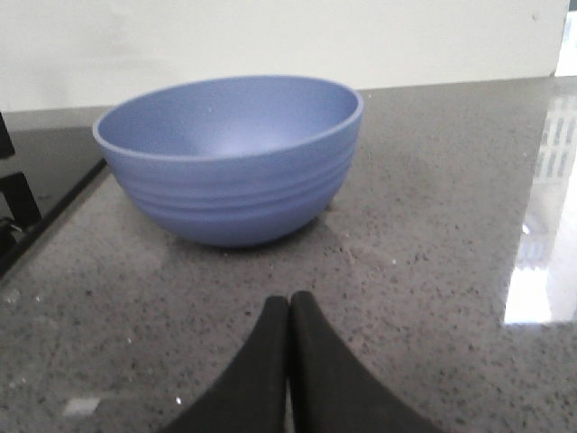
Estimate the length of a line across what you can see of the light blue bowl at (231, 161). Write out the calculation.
Physical size ~ 12.0 cm
Edges: (114, 173), (353, 151)
Size in pixels = sqrt((353 - 114)**2 + (173 - 151)**2) = 240 px
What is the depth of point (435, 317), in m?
0.200
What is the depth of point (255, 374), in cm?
7.7
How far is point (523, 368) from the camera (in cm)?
17.4
